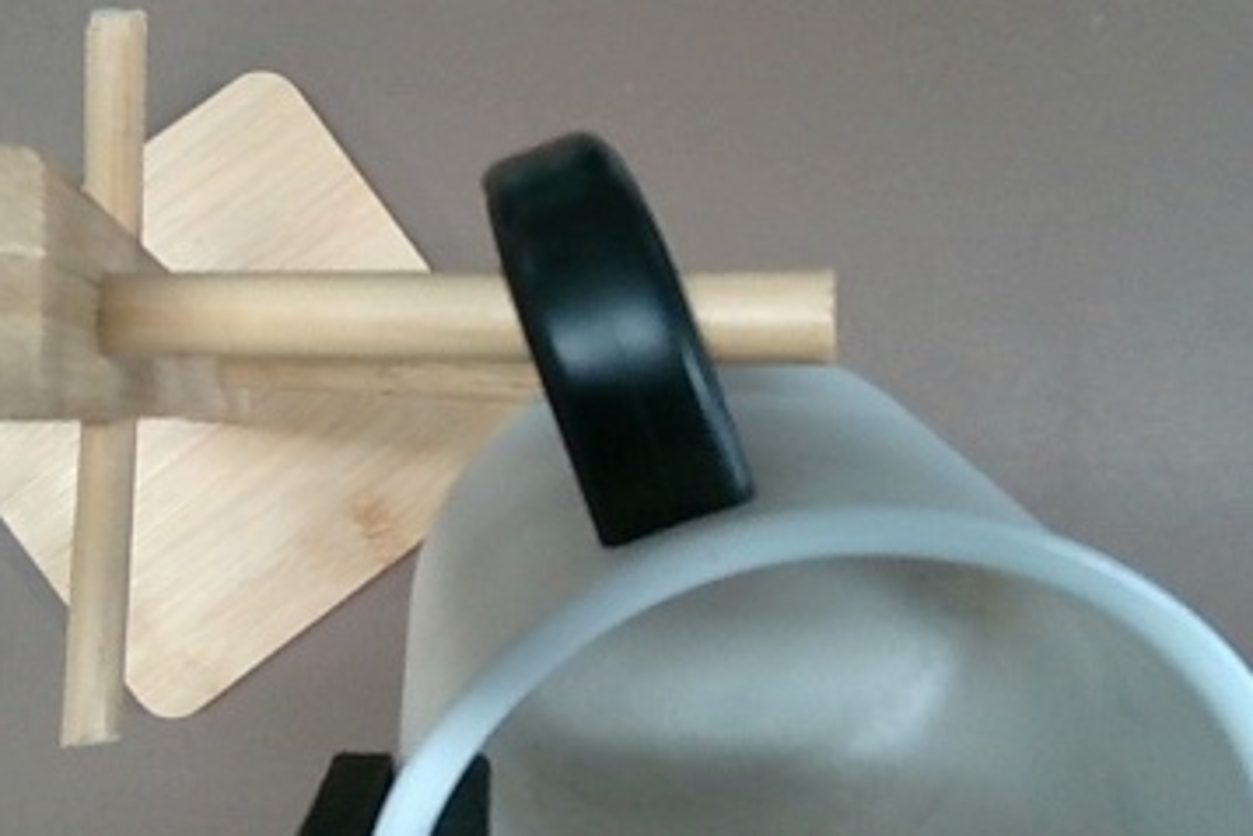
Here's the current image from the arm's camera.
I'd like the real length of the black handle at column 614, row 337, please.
About 38 millimetres.

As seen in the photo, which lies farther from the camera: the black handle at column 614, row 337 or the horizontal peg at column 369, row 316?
Probably the horizontal peg.

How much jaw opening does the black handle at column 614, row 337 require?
Just about 15 millimetres.

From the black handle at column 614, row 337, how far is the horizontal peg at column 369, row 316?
Around 38 millimetres.

